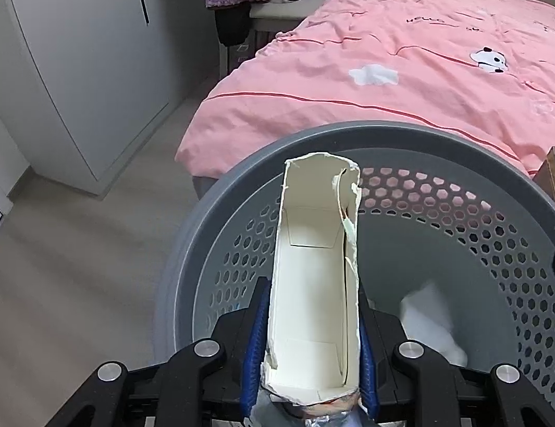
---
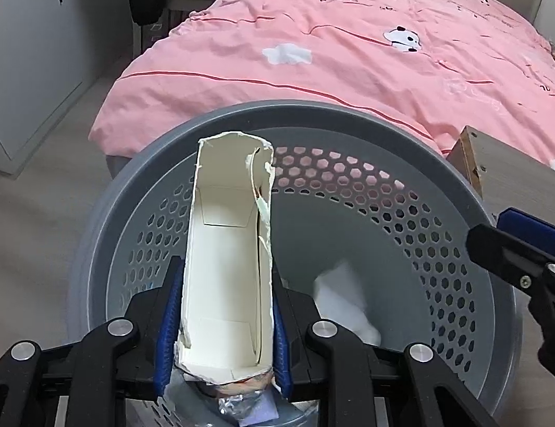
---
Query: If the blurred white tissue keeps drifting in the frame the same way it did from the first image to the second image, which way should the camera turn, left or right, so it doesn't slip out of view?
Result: left
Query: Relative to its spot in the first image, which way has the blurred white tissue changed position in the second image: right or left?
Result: left
